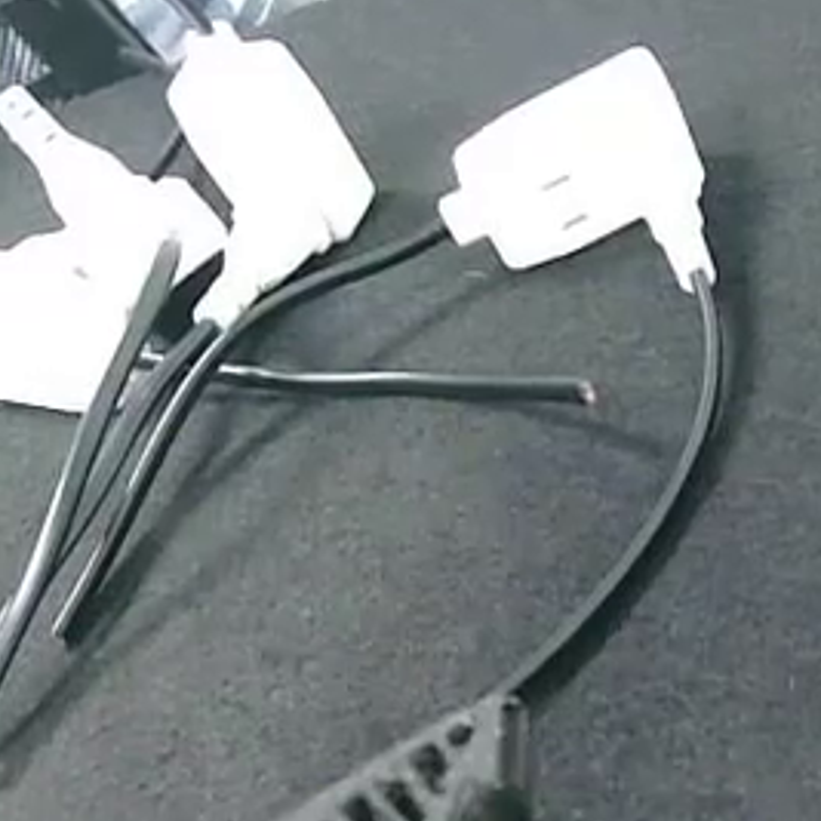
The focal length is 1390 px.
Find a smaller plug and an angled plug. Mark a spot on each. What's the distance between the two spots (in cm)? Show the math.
Smaller plug: at (265, 133), depth ≈ 31.3 cm
Angled plug: at (576, 158), depth ≈ 28.6 cm
Difference across the image ≈ 7.1 cm
Depth difference = 31.3 - 28.6 = 2.7 cm
Straight-line distance = sqrt(difference across the image^2 + depth difference^2) = sqrt(7.1^2 + 2.7^2) = 7.6 cm
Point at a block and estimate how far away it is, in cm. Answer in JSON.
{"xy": [32, 315], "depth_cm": 32.4}
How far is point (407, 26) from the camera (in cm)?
38.4
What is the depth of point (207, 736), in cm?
26.3
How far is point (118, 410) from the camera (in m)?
0.30
